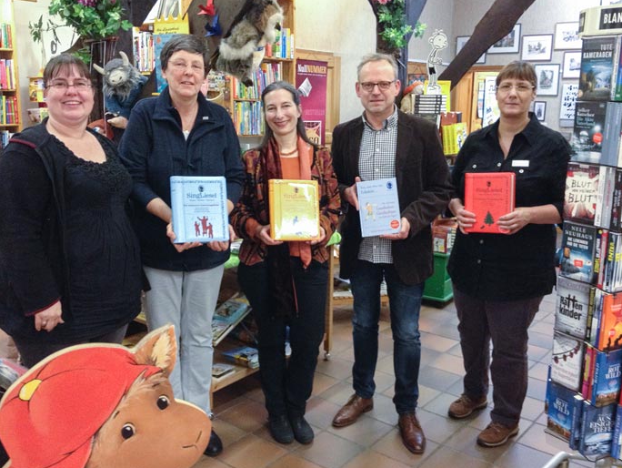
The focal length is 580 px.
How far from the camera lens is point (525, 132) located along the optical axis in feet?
7.71

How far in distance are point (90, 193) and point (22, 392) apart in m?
0.71

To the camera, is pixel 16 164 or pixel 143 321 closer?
pixel 16 164

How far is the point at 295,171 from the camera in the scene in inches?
93.7

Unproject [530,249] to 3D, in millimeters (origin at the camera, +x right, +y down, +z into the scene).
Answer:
(898, 65, 2383)

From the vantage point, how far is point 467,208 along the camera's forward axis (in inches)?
93.9

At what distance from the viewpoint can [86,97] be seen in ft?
5.66

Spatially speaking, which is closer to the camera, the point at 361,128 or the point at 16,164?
the point at 16,164

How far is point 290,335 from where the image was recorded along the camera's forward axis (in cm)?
257

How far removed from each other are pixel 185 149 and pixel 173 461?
121 centimetres

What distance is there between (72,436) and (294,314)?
1.36 metres

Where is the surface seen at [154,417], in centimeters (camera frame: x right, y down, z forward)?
(-33, 39, 124)

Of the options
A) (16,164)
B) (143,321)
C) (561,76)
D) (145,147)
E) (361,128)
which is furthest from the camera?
(561,76)

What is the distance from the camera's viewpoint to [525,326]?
243cm

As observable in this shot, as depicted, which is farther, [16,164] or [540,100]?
[540,100]

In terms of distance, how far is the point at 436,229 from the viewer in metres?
4.50

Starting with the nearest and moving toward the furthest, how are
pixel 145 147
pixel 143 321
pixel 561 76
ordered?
1. pixel 145 147
2. pixel 143 321
3. pixel 561 76

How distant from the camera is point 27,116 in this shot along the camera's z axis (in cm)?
611

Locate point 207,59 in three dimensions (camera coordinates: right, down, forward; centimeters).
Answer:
(-38, -65, 216)

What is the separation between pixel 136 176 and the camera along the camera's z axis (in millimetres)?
2085

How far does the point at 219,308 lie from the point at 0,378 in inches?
63.6

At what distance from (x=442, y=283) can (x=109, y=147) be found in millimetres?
3210

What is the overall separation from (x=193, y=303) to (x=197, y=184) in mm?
512
